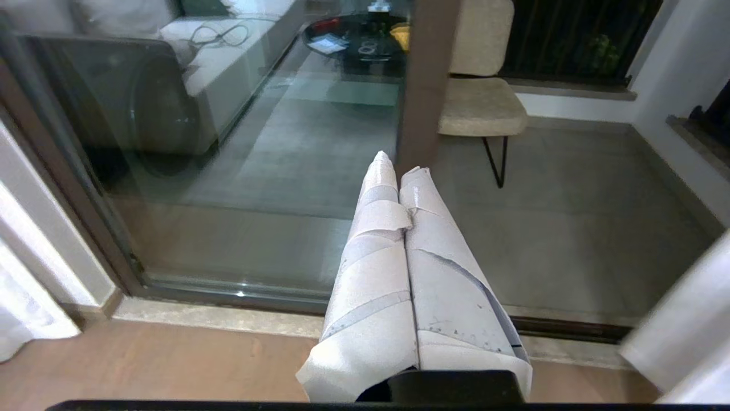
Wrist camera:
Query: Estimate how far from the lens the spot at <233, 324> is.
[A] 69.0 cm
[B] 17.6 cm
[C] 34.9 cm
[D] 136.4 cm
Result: [D] 136.4 cm
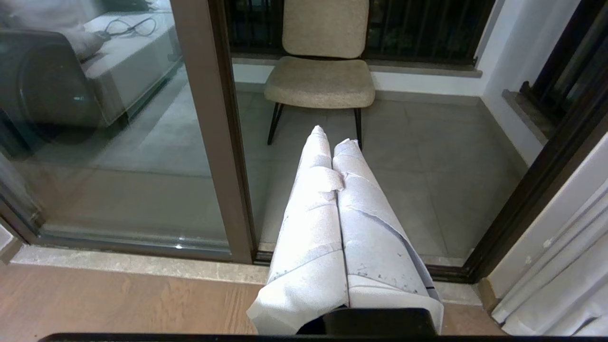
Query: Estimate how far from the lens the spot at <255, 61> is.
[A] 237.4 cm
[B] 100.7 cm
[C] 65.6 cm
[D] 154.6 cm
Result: [A] 237.4 cm
